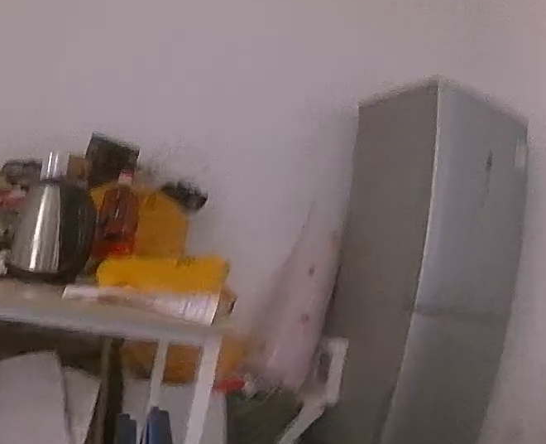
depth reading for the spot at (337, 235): 2.35 m.
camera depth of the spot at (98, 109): 2.03 m.
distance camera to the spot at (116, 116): 2.06 m.
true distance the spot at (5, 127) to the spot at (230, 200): 1.01 m.
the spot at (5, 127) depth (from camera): 1.89 m.
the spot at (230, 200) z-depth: 2.24 m.
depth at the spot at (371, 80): 2.53 m.
